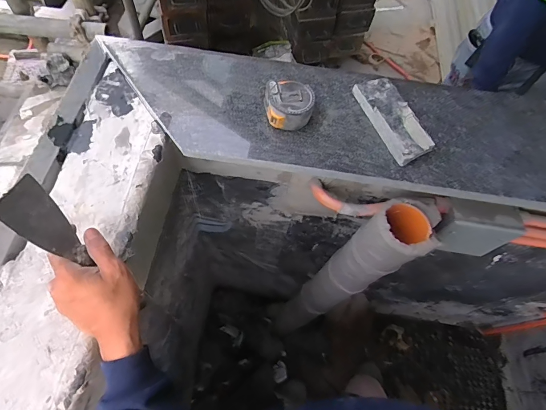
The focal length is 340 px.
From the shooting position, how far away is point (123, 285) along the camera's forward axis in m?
0.360

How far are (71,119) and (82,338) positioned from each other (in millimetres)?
333

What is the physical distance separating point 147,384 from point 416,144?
0.463m

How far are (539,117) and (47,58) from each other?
1228mm

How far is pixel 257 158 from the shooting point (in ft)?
1.604

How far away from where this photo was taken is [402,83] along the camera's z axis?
0.574 metres

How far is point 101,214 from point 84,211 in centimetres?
2.4

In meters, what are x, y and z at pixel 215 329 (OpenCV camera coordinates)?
(-0.227, 0.483, 1.313)

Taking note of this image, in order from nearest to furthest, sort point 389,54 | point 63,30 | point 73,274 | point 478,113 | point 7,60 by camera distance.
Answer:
point 73,274 < point 478,113 < point 63,30 < point 7,60 < point 389,54

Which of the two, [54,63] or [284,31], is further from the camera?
[284,31]

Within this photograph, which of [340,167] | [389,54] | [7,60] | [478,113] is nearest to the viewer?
[340,167]

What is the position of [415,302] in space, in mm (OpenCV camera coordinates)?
(530, 365, 1290)

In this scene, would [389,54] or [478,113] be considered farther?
[389,54]

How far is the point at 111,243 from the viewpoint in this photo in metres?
0.435

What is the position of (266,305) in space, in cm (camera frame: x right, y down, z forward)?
(-2.8, 41.4, 140.2)

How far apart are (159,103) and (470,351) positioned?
1.601 m

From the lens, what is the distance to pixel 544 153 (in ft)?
1.748

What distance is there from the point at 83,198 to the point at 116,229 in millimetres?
72

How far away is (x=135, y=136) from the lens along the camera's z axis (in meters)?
0.517

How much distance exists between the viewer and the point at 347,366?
1.343m

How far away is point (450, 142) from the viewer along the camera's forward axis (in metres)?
0.532

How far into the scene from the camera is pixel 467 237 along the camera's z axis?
60.5cm

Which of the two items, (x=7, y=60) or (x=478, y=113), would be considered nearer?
(x=478, y=113)
